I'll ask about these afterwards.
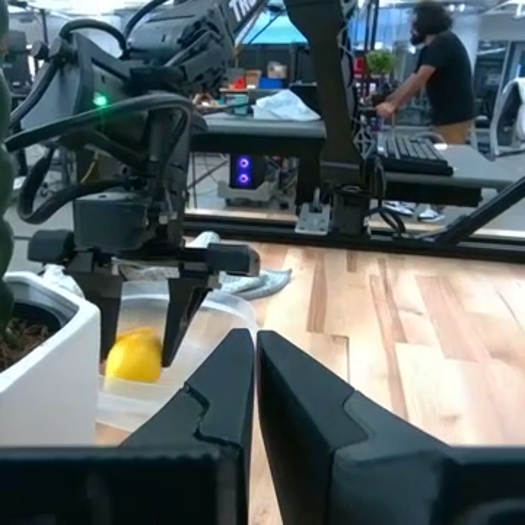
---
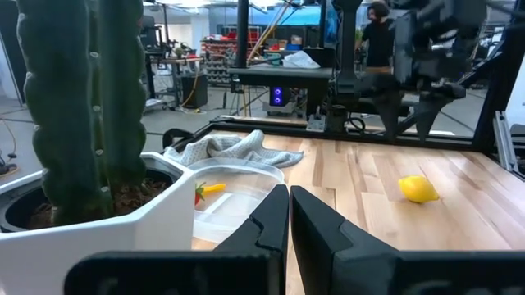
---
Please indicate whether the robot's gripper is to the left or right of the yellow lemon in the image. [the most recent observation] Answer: left
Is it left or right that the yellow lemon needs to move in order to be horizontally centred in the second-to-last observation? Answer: right
